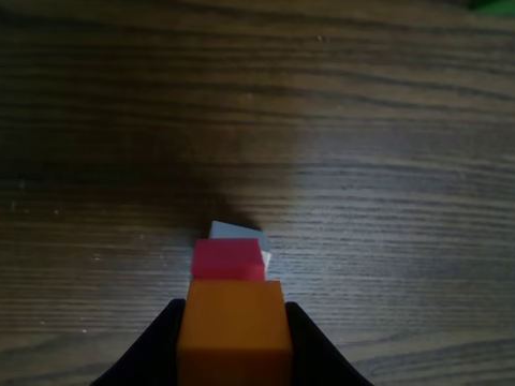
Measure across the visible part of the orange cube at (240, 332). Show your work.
Physical size ~ 2.4 cm
Edge pixels: (180, 332), (289, 332)
Apparent size = 289 - 180 = 109 px
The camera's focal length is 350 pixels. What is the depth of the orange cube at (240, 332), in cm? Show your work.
Distance from the camera = focal length * physical size / apparent size = 350 * 2.4 / 109 = 7.7 cm
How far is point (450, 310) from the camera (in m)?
0.184
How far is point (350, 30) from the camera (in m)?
0.152
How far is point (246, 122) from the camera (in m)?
0.159
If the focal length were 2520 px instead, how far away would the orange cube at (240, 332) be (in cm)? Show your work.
Distance from the camera = focal length * physical size / apparent size = 2520 * 2.4 / 109 = 55.5 cm
